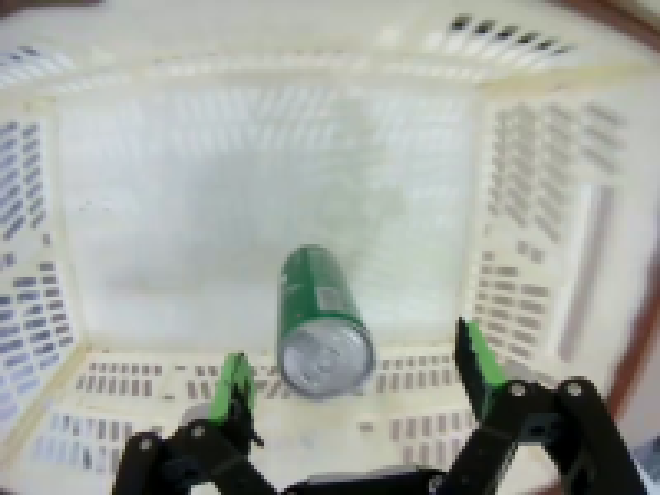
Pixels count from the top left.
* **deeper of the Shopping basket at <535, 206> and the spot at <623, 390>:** The Shopping basket at <535, 206>.
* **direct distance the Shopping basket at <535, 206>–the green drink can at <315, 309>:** 0.16 m.
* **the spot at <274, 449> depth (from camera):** 0.22 m.
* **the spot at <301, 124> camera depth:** 0.27 m.
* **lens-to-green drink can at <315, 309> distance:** 0.19 m.
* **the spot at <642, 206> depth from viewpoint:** 0.13 m.
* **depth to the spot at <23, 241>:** 0.21 m.
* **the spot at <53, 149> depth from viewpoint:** 0.24 m.
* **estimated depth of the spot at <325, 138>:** 0.27 m.
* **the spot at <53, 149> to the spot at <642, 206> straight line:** 0.40 m.
